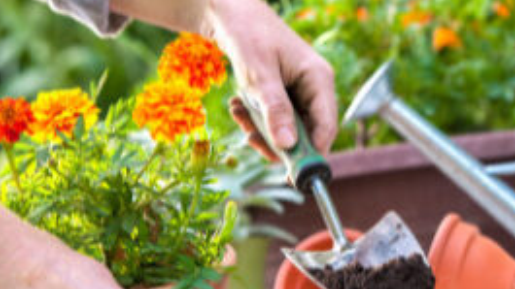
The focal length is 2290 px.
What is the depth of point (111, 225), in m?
1.539
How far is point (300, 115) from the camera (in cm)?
168.0
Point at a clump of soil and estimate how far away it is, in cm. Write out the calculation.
Pixel: (381, 282)
Edges: (319, 282), (436, 280)
Span in the image = sqrt((436 - 319)^2 + (282 - 280)^2) = 117 px
True span ≈ 8.0 cm
Distance = focal length * true span / span in the image = 2290 * 8.0 / 117 = 156.6 cm
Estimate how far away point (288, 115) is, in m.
1.629
